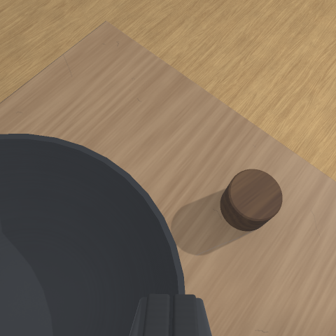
Query: How far are the fingers' ends from the bowl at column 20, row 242? Give it in cm.
Result: 13.0cm
